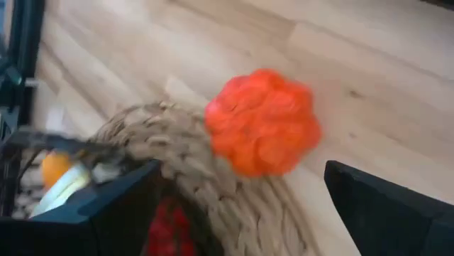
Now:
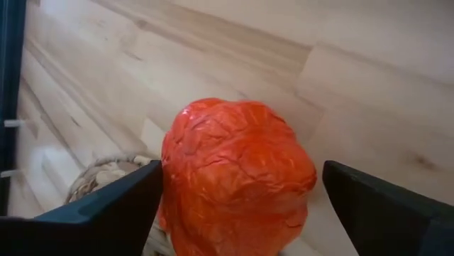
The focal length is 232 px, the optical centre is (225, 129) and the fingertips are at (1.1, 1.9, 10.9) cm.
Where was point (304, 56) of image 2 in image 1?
[290, 28]
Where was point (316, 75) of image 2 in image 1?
[299, 43]
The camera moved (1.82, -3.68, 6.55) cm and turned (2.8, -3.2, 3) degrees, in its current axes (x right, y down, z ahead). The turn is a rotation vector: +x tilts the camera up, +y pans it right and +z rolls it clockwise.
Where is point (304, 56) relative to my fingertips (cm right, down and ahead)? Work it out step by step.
Match in image 1: (290, 28)
Lens distortion: small
Corrected for the turn = (290, 28) rotated by (-2.8, 3.2, -3) degrees = (298, 36)
Disparity in y = 36 − 56 = -20 px
Pixels from centre = 36 − 129 = -93 px
Depth = (focal length × move down − pixels from centre × move ahead) ÷ disparity = (232 × (-3.68) − (-93) × 6.55) ÷ (-20) = (-853.76 − (-609.15)) ÷ (-20) = -244.61 ÷ (-20) = 12.2 cm
Right of the camera = (x − centre x) × depth ÷ focal length = (304 − 225) × 12.2 ÷ 232 = 4.2 cm
Down from the camera = (y − centre y) × depth ÷ focal length = (56 − 129) × 12.2 ÷ 232 = -3.8 cm
Offset = (right, down, depth) − fingertips = (4.2, -3.8, 12.2) − (1.1, 1.9, 10.9) = (3.1, -5.7, 1.3) cm
Is that point where the fingertips would close? no
